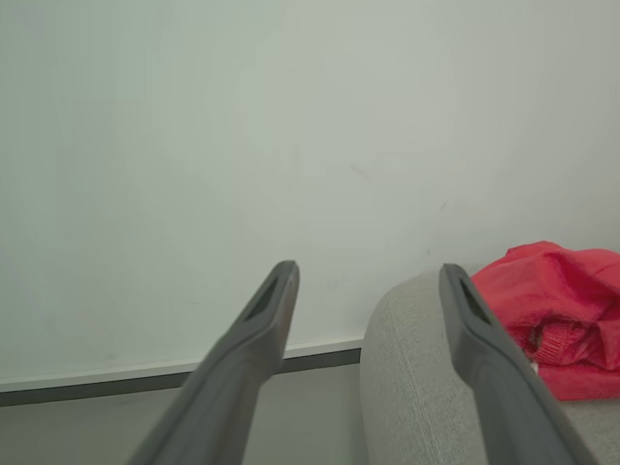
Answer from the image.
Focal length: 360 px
1. Depth to the spot at (487,72), please. Report lengths in centimetres. Answer in JSON.
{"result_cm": 58.1}
2. Find the distance between the spot at (494,209) and the camera. Report lengths in centimetres. Answer in JSON.
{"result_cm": 66.8}
3. the spot at (410,131) vs the spot at (463,345), which is further away
Answer in JSON.
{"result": "spot at (410,131)"}
4. What is the distance between the camera and the spot at (323,250), in centimetres? Answer in JSON.
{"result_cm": 70.7}
5. I'd like the distance from the camera to the spot at (237,420). Report lengths in centimetres. Answer in JSON.
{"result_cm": 7.1}
